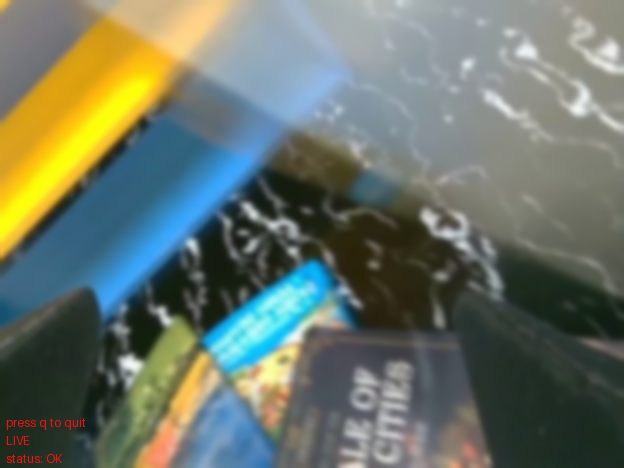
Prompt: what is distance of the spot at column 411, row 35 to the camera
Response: 581 mm

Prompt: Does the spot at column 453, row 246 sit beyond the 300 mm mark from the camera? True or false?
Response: true

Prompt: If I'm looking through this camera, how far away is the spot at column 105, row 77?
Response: 555 mm

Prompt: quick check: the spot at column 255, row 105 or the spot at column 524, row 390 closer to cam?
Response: the spot at column 524, row 390

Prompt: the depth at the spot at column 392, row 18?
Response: 609 mm

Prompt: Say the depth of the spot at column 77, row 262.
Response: 686 mm

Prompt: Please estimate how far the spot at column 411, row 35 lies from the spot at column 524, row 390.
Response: 516 mm

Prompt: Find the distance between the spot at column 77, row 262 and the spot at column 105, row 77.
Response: 231 mm

